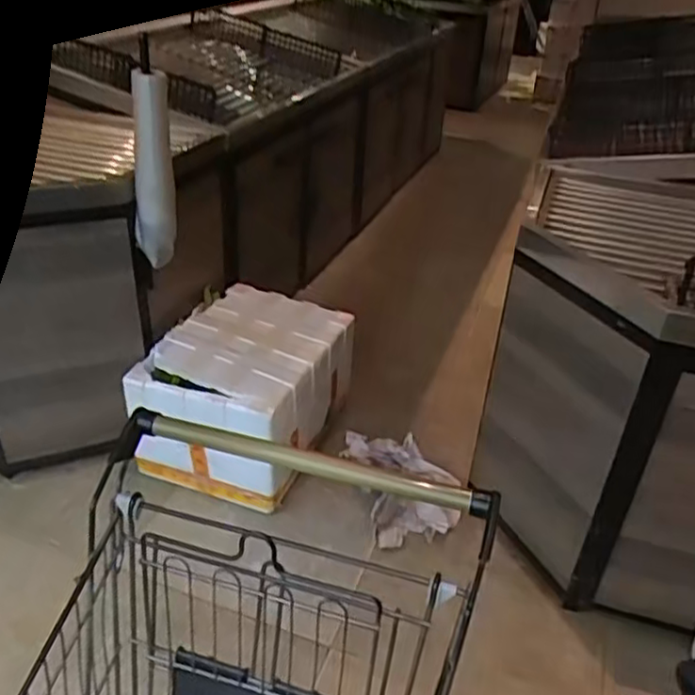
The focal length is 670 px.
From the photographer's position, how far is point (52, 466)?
219.0 cm

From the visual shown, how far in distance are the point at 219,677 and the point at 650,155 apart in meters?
1.988

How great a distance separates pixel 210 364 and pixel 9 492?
801 mm

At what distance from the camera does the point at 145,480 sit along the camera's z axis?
2069 mm

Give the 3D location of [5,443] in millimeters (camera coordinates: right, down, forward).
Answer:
(-1054, 294, 2078)

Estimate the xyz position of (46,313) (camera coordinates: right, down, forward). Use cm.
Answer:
(-86.1, -9.8, 193.2)

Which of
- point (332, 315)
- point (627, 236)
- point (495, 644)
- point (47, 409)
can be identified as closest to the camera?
point (495, 644)

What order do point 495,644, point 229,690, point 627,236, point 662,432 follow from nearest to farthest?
point 229,690
point 662,432
point 495,644
point 627,236

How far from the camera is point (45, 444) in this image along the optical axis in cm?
212.1

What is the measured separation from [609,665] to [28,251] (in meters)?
1.831

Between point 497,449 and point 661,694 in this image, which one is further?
point 497,449

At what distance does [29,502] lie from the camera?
2170mm

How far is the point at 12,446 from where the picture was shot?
2.108 meters

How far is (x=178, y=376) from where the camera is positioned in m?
1.959

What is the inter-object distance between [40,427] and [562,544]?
1557 millimetres

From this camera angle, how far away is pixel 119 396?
211.7 centimetres

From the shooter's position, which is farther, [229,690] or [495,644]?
[495,644]

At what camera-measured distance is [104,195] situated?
1.847 meters

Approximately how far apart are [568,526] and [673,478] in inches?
12.23

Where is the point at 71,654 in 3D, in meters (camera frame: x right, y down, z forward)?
(-0.310, 0.345, 0.757)

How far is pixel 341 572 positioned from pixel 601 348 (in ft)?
3.471

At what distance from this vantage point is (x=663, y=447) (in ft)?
4.621

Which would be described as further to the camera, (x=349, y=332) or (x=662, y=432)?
(x=349, y=332)
